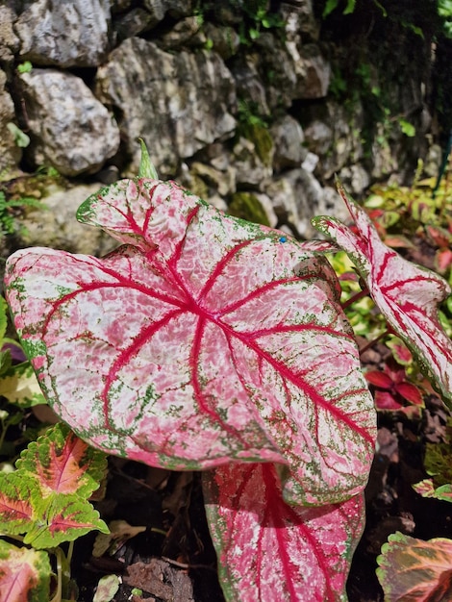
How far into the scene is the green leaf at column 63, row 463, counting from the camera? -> The camera is 53.5 cm from the green leaf at column 63, row 463.
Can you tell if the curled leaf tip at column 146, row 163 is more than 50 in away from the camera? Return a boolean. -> False
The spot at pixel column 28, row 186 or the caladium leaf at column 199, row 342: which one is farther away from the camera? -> It's the spot at pixel column 28, row 186.
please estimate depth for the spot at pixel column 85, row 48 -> Estimated at 75.4 cm.
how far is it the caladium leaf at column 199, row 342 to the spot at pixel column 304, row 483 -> About 12.5 cm apart.
